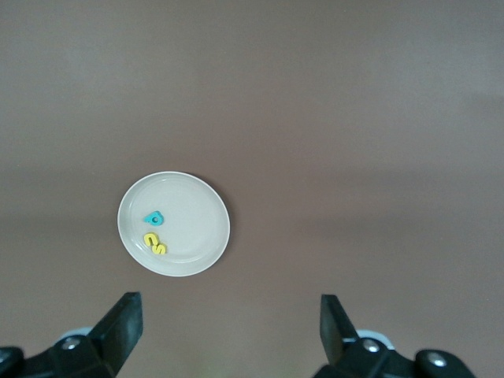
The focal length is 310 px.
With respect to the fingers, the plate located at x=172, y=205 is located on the left.
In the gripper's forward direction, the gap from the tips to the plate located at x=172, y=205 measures 38.7cm.
